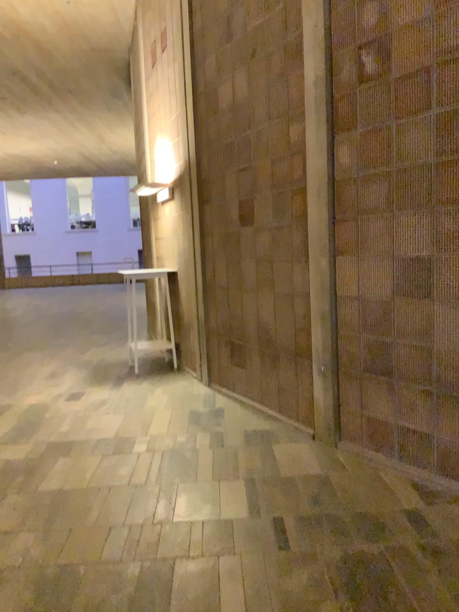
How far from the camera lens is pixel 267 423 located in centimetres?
417

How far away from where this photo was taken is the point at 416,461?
9.80 feet

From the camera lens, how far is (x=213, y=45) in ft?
15.0

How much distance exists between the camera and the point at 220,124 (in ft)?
14.7

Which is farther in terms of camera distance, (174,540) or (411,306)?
(411,306)

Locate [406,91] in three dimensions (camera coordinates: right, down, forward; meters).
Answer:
(0.98, -1.15, 2.81)

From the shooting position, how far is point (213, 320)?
16.3ft

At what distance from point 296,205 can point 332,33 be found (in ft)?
3.62

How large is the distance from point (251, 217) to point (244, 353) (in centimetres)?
119

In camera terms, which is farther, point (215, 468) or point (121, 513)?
point (215, 468)

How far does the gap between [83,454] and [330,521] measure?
1.85 metres

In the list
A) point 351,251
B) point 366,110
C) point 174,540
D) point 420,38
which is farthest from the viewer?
point 351,251

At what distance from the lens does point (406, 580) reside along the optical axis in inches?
84.4

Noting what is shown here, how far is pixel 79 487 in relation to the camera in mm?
3119

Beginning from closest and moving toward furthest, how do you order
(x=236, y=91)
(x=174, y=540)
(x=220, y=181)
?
(x=174, y=540), (x=236, y=91), (x=220, y=181)

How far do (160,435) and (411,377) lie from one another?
78.0 inches

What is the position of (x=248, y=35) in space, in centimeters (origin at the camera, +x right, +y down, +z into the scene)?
(16, -207, 400)

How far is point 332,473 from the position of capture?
3188 mm

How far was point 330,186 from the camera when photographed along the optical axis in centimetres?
335

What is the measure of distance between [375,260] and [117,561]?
2153 mm

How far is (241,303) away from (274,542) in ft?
7.44

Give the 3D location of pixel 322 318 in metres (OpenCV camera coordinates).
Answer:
(0.64, 0.13, 3.47)

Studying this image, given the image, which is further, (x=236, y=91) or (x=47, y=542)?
(x=236, y=91)
